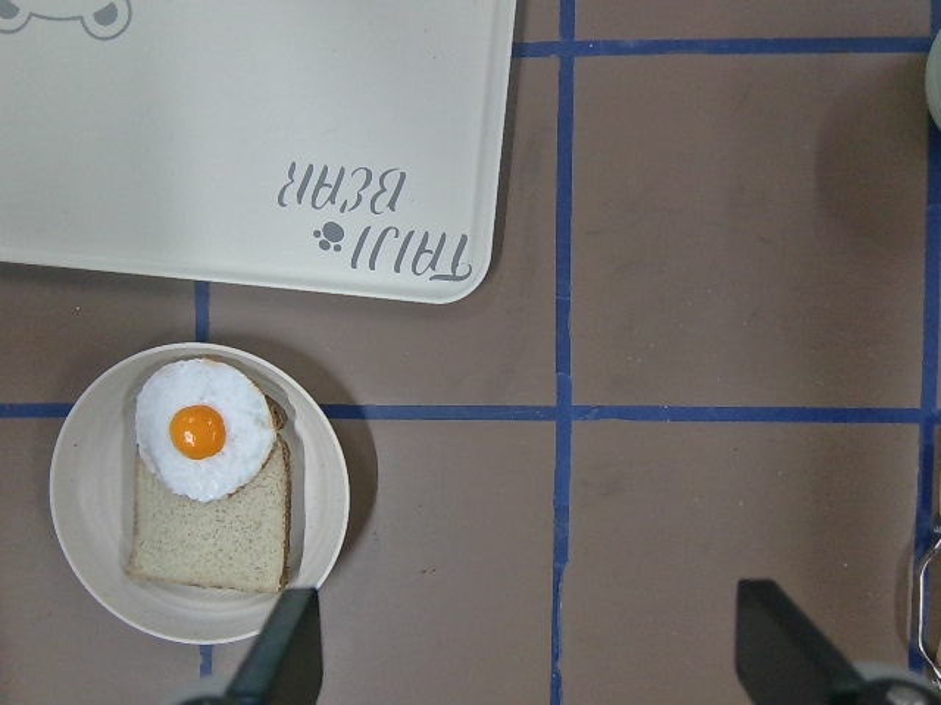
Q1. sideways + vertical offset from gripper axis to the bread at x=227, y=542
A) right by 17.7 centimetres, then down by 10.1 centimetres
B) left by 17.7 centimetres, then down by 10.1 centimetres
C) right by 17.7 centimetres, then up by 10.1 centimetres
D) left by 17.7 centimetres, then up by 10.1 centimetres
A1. B

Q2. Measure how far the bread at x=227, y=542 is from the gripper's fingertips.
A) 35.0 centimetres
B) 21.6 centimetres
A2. A

